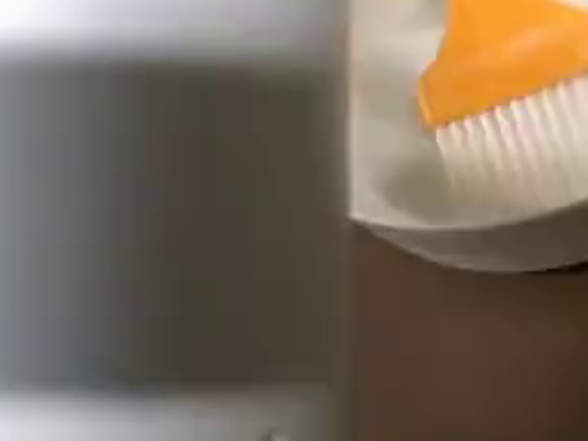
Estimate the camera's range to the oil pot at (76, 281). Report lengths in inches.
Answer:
About 3.1 inches.
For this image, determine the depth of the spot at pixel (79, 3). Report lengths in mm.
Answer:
76 millimetres from the camera.
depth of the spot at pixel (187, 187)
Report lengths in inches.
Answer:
3.1 inches or so.
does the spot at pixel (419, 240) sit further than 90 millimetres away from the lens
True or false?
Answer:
True.
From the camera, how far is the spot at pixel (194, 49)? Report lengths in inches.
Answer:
It's 3.1 inches away.
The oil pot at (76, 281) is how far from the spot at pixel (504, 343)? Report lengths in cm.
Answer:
The distance is about 13.7 centimetres.
